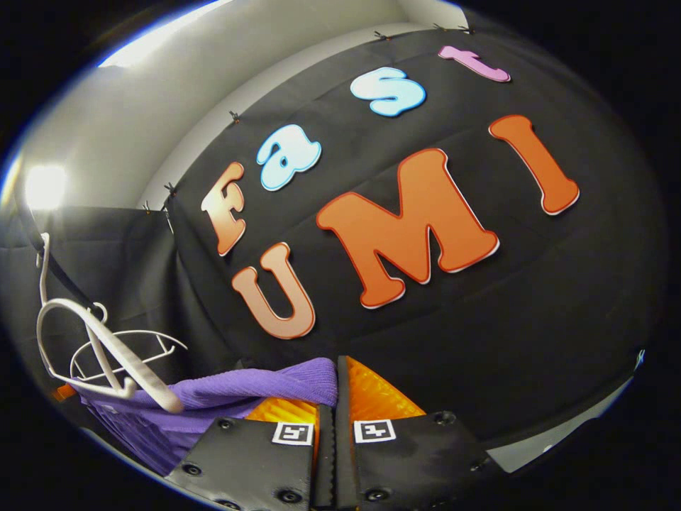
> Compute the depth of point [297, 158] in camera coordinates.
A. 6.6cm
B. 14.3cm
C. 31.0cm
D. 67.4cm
D.
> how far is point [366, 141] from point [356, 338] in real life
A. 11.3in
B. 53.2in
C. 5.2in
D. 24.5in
D.
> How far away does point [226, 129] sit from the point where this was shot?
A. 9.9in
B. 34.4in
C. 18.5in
B.
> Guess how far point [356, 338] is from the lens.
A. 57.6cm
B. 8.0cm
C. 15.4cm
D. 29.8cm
A.
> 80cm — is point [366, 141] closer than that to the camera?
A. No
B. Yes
B.
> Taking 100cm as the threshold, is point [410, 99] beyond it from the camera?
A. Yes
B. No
B.
